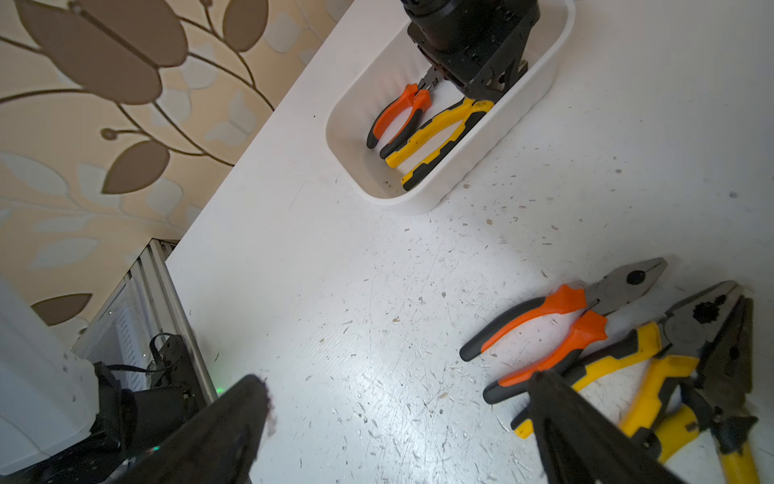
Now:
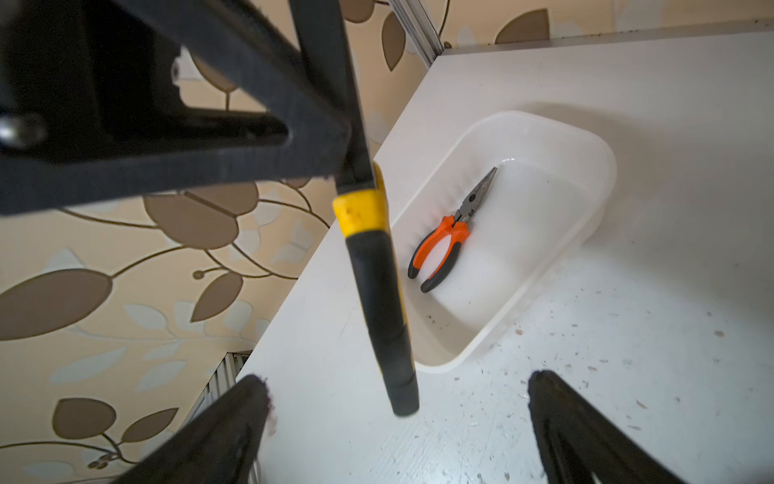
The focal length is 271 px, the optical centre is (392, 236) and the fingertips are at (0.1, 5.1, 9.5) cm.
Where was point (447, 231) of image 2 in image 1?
[410, 100]
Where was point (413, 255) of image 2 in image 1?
[372, 124]
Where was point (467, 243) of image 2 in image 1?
[428, 113]
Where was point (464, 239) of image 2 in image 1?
[425, 108]
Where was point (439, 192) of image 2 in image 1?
[405, 56]
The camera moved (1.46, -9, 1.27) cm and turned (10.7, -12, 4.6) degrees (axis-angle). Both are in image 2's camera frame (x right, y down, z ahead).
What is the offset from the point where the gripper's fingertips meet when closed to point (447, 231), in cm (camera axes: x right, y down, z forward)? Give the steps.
In image 1: (410, 100)
Lens distortion: small, but non-square pixels can throw off triangulation
Depth by eye ≈ 33.5 cm
Right of the camera = (x − centre x) × depth ÷ focal length = (447 − 392) × 33.5 ÷ 271 = 6.8 cm
Down from the camera = (y − centre y) × depth ÷ focal length = (231 − 236) × 33.5 ÷ 271 = -0.6 cm
Offset = (right, down, depth) − fingertips = (6.8, -0.6, 33.5) − (0.1, 5.1, 9.5) = (6.7, -5.7, 24.0) cm
Between the fingers? no
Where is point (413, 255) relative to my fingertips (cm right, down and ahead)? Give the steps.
In image 1: (372, 124)
Lens distortion: small, but non-square pixels can throw off triangulation
Depth by eye ≈ 35.7 cm
Right of the camera ≈ 2.7 cm
Down from the camera ≈ 2.3 cm
Offset = (right, down, depth) − fingertips = (2.7, 2.3, 35.7) − (0.1, 5.1, 9.5) = (2.6, -2.8, 26.2) cm
Between the fingers? no
